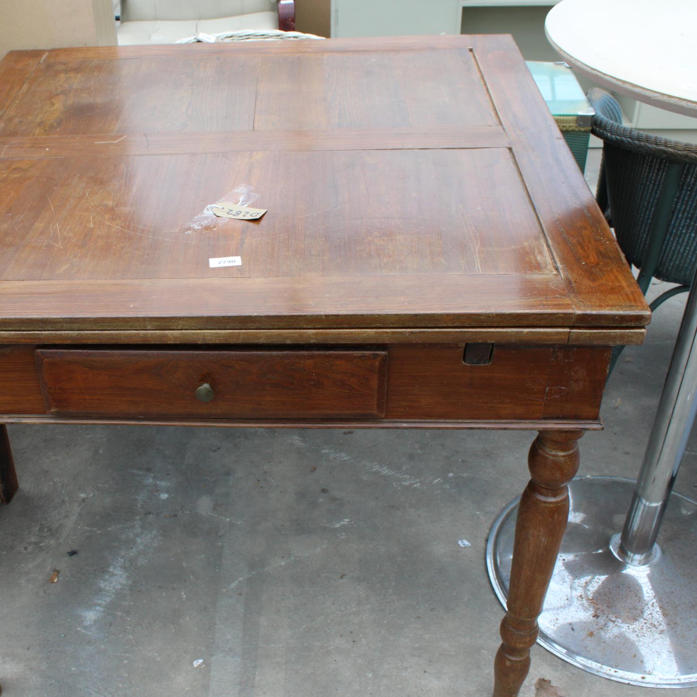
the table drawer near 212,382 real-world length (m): 0.40
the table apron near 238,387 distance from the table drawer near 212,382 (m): 0.03
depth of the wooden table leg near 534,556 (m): 1.55
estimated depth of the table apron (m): 1.43
